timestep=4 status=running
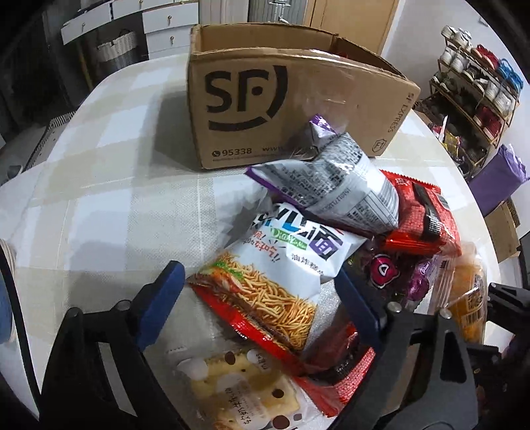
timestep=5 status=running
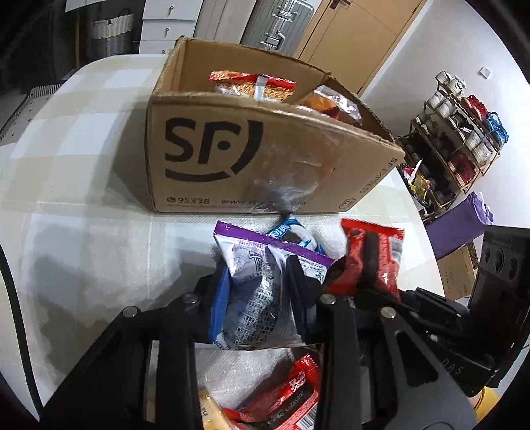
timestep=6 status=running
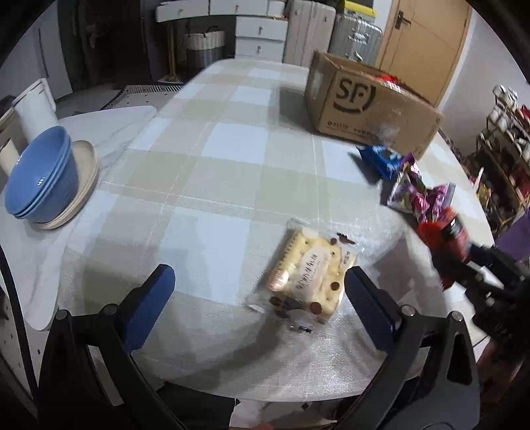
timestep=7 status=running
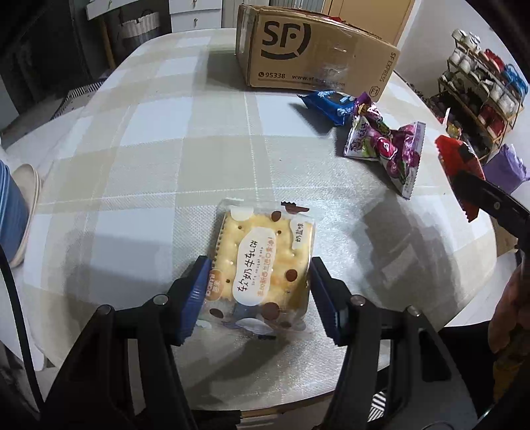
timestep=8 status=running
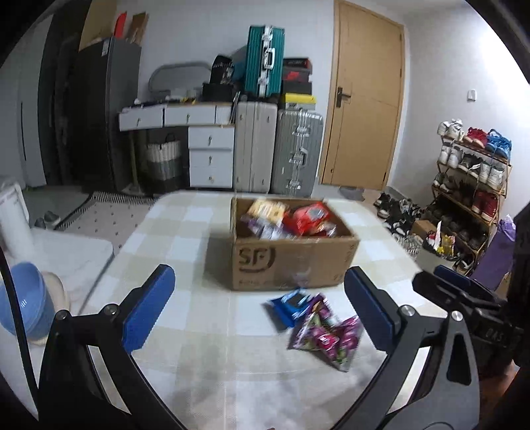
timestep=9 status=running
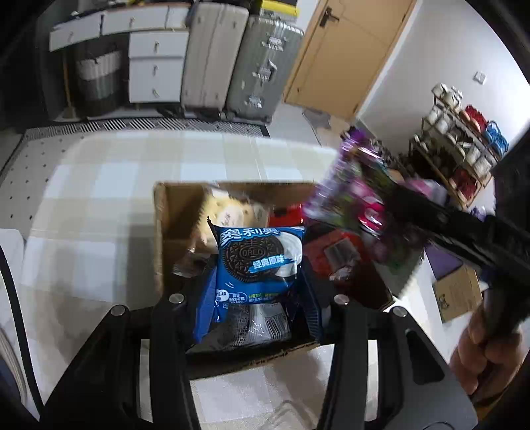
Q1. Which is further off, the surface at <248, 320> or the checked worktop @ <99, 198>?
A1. The checked worktop @ <99, 198> is more distant.

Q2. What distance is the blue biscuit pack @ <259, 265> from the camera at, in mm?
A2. Close to 104 mm.

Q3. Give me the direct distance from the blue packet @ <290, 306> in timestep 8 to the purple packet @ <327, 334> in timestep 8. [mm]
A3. That's roughly 83 mm.

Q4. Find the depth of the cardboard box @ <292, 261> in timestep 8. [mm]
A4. Estimated at 355 mm.

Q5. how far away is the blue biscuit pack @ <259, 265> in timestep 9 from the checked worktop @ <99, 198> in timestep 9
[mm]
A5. Close to 368 mm.

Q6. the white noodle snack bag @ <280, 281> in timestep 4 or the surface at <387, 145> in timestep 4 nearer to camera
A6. The white noodle snack bag @ <280, 281> in timestep 4 is in front.

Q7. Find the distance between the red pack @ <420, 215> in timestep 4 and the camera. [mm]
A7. Somewhere near 112 mm.

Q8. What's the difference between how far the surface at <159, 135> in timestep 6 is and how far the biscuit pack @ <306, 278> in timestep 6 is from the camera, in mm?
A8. 120 mm.

